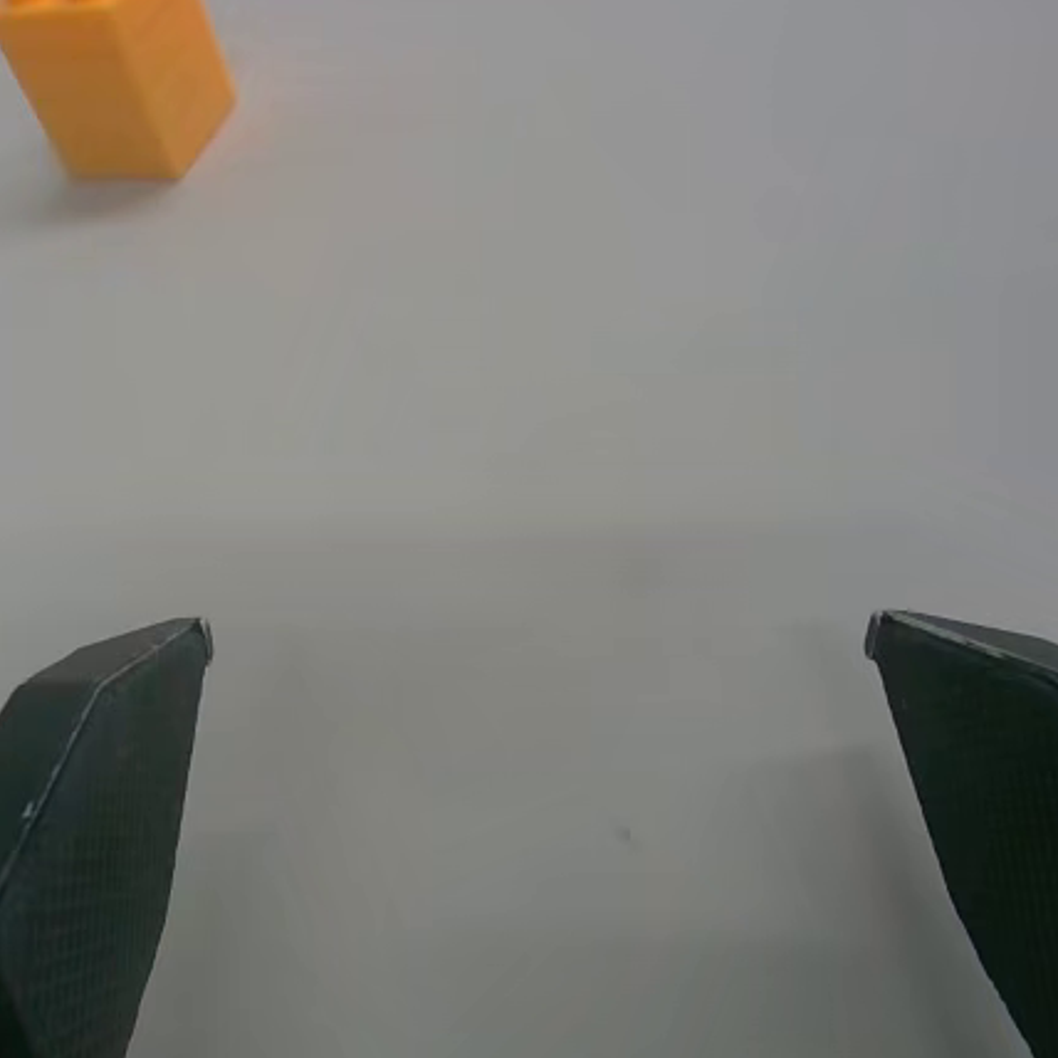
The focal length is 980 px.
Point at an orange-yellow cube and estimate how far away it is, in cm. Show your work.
Location: (114, 72)
Edges: (18, 80), (231, 80)
Span in the image = 231 - 18 = 213 px
Physical span ~ 4.6 cm
Depth = focal length * physical span / span in the image = 980 * 4.6 / 213 = 21.2 cm
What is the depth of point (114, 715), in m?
0.074
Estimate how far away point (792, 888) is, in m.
0.098
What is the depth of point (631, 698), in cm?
11.8
